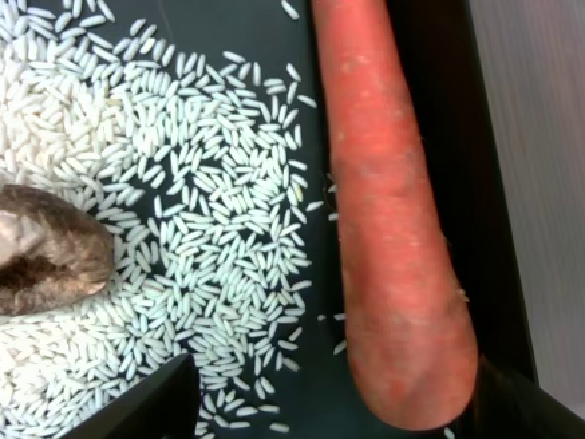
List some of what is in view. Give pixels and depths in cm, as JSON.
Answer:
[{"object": "orange carrot", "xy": [394, 209], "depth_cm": 11.9}, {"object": "black tray", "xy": [220, 35], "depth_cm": 13.2}]

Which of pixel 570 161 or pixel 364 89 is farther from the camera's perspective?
pixel 570 161

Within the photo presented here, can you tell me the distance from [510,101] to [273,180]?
0.300ft

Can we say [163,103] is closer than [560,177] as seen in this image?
Yes

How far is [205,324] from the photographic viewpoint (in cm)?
14.1

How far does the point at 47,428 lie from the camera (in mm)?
137

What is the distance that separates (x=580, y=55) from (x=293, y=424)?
172mm

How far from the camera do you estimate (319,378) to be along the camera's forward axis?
149 mm

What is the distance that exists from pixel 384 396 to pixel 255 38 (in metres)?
0.113

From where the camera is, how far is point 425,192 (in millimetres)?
123

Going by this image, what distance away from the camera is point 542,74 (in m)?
0.152

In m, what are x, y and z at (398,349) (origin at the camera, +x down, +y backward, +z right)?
(0.037, -0.119, 0.030)

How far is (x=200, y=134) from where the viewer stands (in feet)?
0.441

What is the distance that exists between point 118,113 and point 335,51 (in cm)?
6.5

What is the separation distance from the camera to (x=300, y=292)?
0.145 m

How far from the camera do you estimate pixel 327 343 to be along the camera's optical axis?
0.149 meters

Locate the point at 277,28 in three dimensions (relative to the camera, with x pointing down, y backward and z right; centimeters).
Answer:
(-5.8, -13.4, -0.4)
